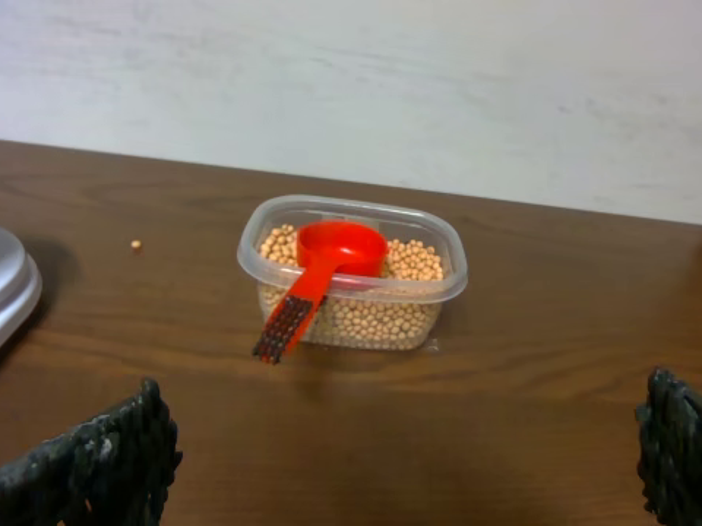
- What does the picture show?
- A clear plastic container of small, round, beige pellets with a red scoop resting on it sits on a brown wood-grain surface by a pale wall, with dark gripper fingers at the lower edges and part of a whitish object at the left.
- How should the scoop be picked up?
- Grip it by its handle, which hangs over the container's rim, and lift gently so nothing spills.
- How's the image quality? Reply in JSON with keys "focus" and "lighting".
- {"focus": "slightly soft", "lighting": "adequate indoor light"}
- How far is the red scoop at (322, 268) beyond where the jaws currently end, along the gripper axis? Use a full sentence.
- The forward offset of the red scoop at (322, 268) from the gripper's fingertips along the tool axis is 7.6 inches.
